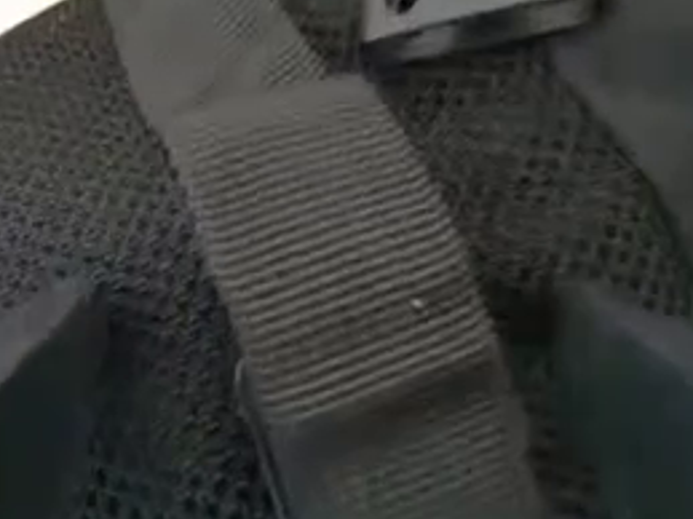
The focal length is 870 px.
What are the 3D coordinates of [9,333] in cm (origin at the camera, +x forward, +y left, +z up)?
(8.4, 3.3, -0.7)

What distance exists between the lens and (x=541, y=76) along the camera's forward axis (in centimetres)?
12.5

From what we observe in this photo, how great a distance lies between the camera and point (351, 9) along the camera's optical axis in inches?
5.03

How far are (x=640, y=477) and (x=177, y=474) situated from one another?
0.052 m

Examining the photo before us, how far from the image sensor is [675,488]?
0.086 meters

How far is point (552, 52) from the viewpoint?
125 mm

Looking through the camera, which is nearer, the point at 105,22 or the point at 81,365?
the point at 81,365

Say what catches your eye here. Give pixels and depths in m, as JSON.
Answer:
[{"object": "strap", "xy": [311, 204], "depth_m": 0.097}]

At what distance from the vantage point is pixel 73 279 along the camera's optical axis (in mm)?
100

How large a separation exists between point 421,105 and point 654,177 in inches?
1.28

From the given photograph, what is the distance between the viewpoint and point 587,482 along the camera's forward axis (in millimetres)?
111

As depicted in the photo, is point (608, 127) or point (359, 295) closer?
point (359, 295)

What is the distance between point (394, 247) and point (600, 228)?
37mm

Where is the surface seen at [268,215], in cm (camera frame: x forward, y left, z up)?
(9.6, 0.9, 0.5)

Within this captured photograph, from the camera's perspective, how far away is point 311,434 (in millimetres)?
94

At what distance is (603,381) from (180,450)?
0.049m

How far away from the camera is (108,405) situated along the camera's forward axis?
0.106 metres
